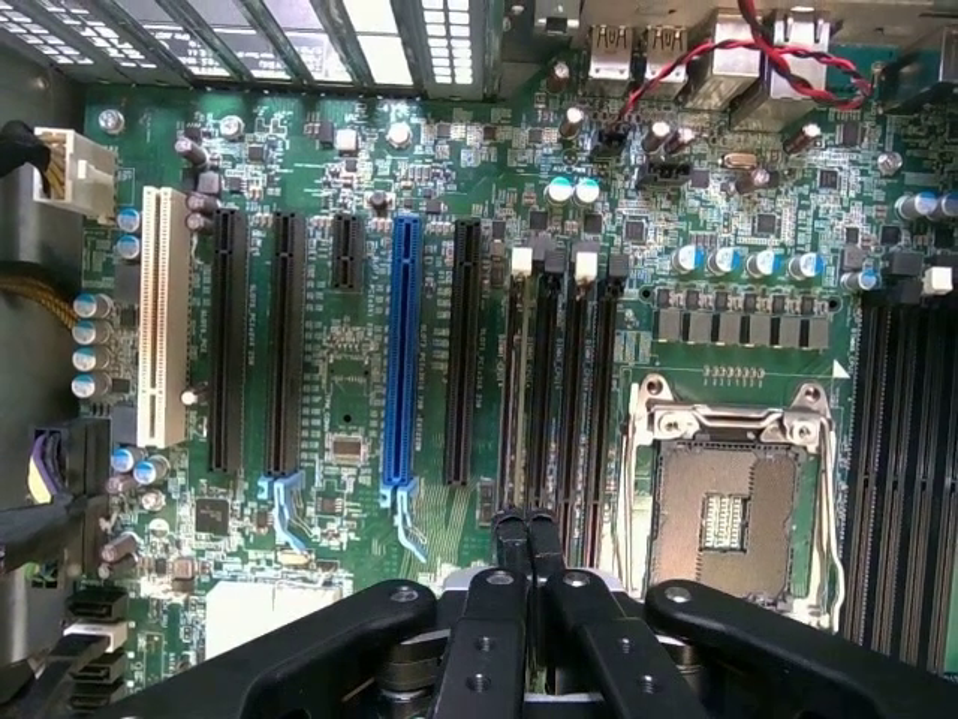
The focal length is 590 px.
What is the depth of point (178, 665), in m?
0.212
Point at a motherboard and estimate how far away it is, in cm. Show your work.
Location: (410, 321)
Edges: (77, 389), (858, 340)
Size in pixels = sqrt((858 - 77)**2 + (389 - 340)**2) = 783 px
Actual size ~ 27.1 cm
Distance from the camera = focal length * actual size / size in pixels = 590 * 27.1 / 783 = 20.4 cm
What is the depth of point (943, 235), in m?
0.204
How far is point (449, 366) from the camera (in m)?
0.204
